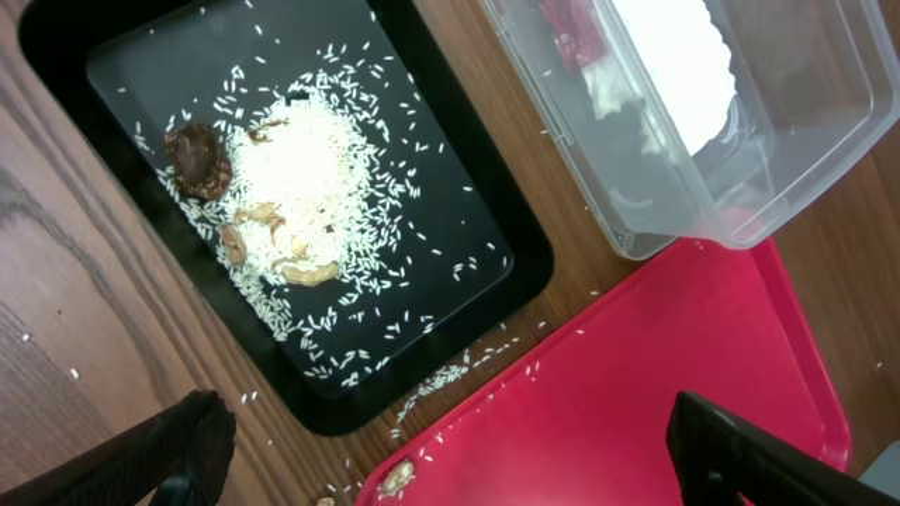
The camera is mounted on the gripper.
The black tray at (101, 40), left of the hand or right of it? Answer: Left, I think.
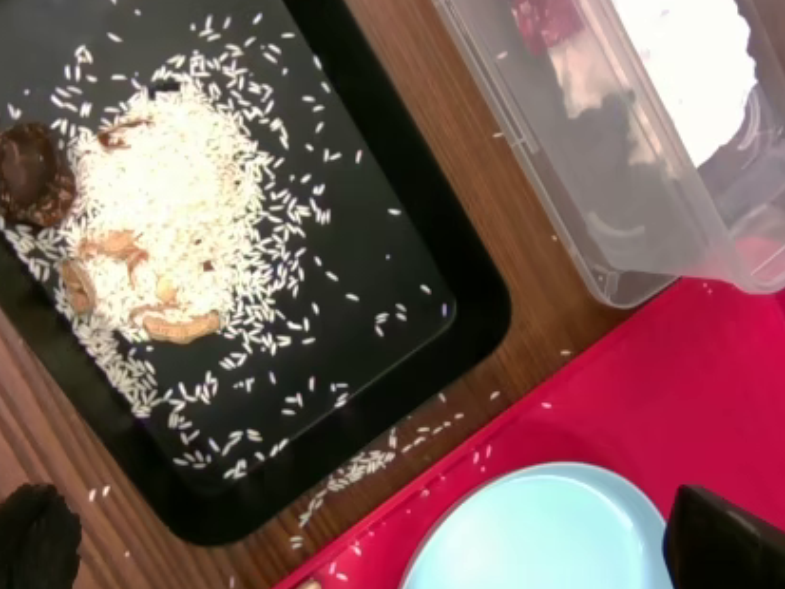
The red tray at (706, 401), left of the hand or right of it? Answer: Right, I think.
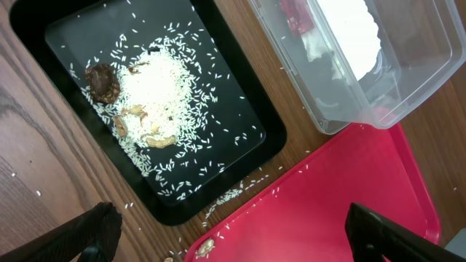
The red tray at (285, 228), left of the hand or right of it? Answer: Right, I think.
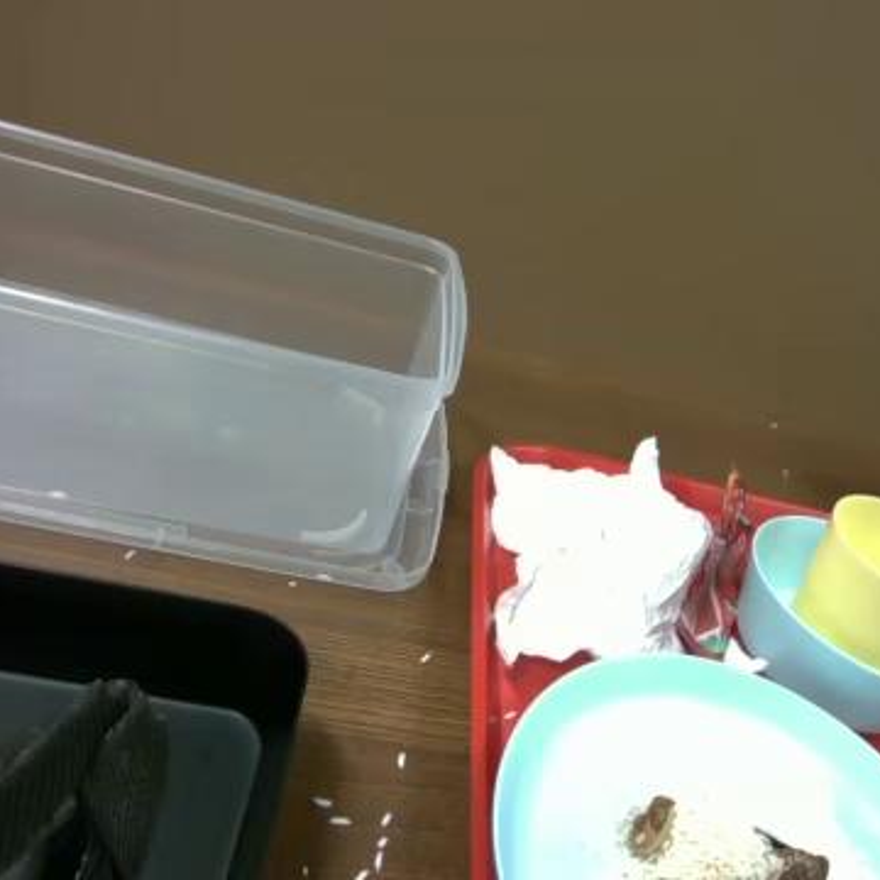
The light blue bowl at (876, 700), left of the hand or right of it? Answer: Right, I think.
